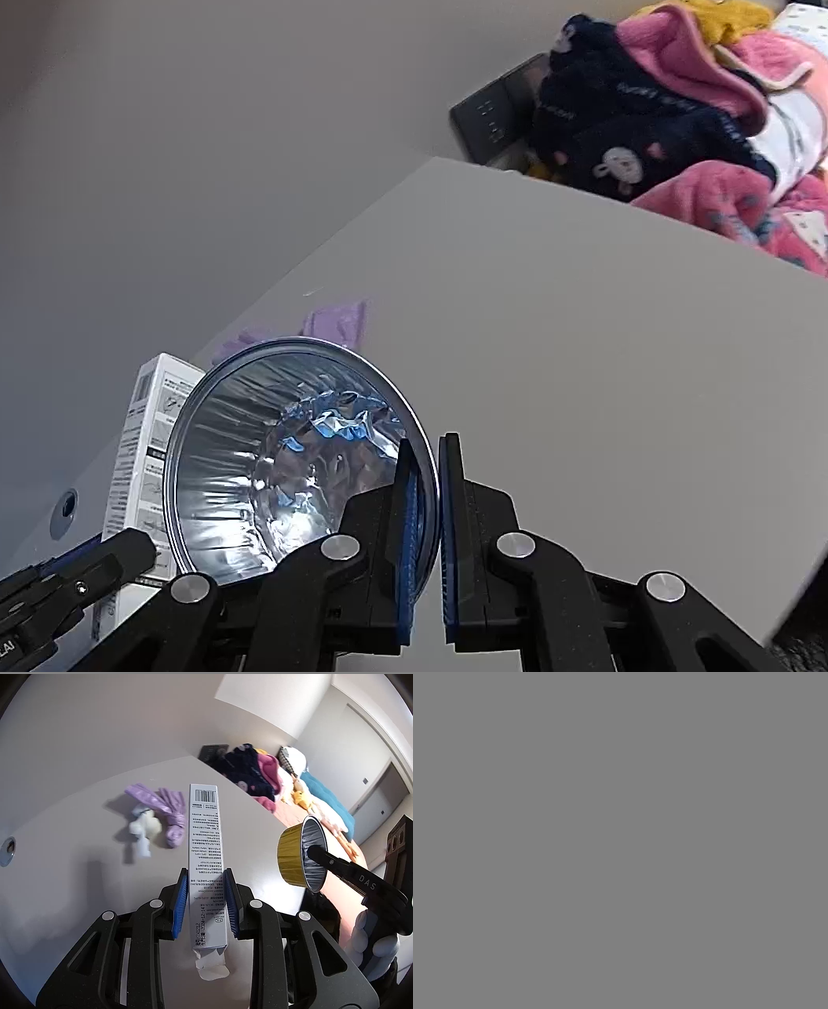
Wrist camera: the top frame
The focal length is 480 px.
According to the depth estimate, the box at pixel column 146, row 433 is 183 mm from the camera.
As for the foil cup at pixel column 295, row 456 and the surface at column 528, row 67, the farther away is the surface at column 528, row 67.
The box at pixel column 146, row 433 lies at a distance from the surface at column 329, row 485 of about 107 mm.
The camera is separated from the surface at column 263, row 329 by 440 mm.
